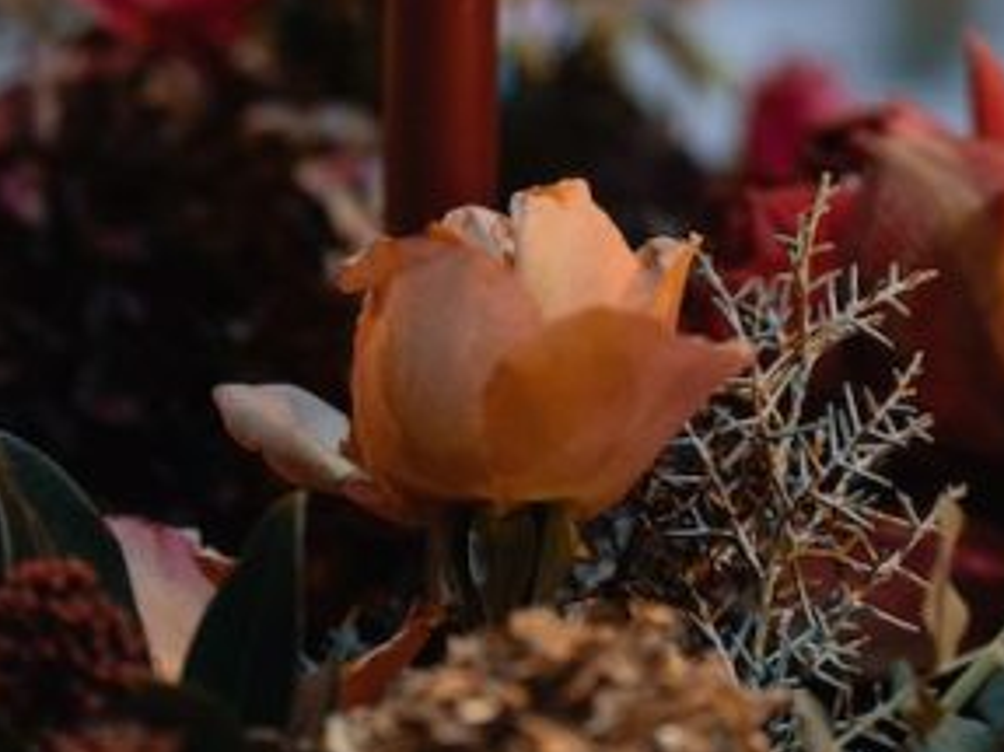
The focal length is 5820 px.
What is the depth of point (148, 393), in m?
0.939
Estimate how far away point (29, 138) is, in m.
0.965
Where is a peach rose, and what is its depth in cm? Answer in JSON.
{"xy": [498, 365], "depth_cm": 79.0}
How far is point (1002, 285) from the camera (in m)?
0.907
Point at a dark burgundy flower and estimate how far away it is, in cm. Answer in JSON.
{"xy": [960, 295], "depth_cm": 90.7}
